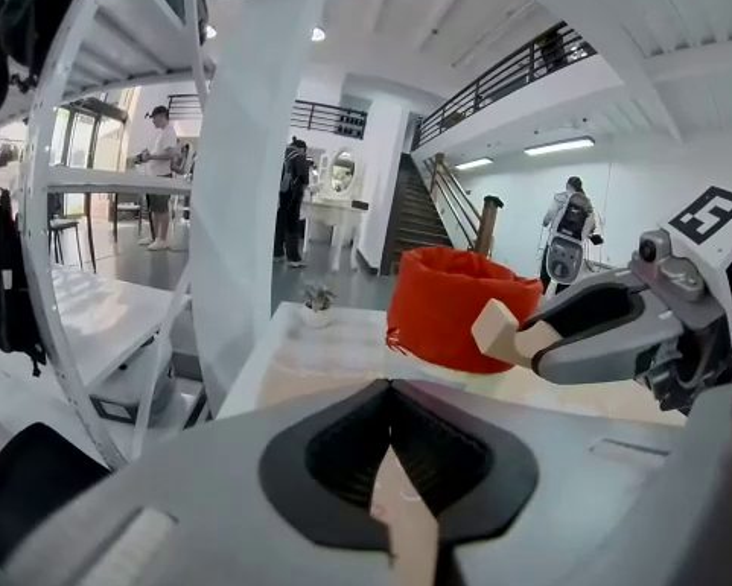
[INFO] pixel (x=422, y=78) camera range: 412 cm
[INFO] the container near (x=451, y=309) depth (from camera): 21 cm
